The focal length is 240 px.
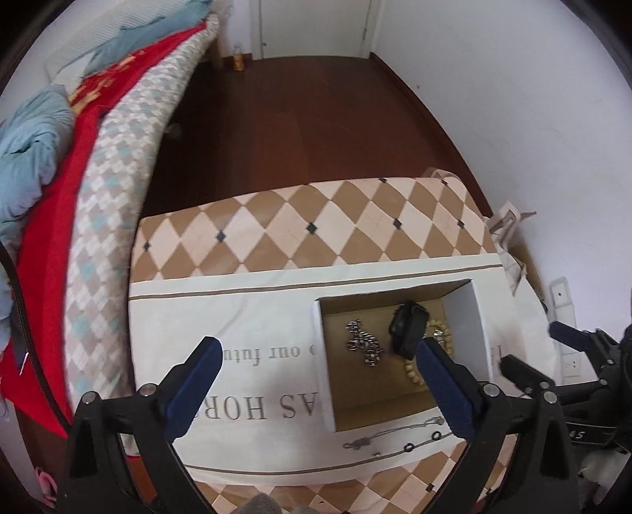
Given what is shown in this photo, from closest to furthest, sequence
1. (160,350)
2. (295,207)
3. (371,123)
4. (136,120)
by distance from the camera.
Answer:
(160,350), (295,207), (136,120), (371,123)

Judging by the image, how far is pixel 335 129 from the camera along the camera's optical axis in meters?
1.016

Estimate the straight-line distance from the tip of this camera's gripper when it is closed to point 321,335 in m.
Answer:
0.072

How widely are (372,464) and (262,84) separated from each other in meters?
1.705

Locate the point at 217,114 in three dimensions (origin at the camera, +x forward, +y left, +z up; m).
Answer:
(1.027, 0.534, 0.827)

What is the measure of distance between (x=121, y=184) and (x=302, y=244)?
37.7cm

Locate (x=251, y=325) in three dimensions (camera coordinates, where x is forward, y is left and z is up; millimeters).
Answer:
(265, 76, -65)

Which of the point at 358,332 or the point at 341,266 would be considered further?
the point at 341,266

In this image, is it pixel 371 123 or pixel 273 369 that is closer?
pixel 273 369

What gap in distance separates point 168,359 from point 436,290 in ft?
1.076

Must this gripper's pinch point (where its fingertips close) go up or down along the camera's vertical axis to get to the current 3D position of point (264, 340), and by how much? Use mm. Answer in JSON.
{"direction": "down", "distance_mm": 46}

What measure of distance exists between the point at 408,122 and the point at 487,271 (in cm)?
116.1

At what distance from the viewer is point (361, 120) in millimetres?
1063

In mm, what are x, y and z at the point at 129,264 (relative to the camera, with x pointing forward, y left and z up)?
(323, 321, 7)

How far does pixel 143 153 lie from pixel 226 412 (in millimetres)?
520

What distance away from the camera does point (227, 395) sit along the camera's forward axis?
0.769 feet

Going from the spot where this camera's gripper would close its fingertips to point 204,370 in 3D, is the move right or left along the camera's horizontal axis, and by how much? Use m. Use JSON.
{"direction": "left", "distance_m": 0.047}

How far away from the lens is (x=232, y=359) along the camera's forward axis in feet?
0.820

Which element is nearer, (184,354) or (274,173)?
(184,354)

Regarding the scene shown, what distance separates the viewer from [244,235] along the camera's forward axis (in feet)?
0.992

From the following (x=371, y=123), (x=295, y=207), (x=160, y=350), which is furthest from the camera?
(x=371, y=123)

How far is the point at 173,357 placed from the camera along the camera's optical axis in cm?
24.2

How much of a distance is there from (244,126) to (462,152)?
106.2 cm

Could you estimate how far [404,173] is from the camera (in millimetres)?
953

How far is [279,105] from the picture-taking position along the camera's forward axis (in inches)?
41.94

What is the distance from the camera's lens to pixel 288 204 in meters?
0.322

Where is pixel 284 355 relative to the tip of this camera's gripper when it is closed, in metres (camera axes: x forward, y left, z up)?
(0.126, 0.037, -0.062)
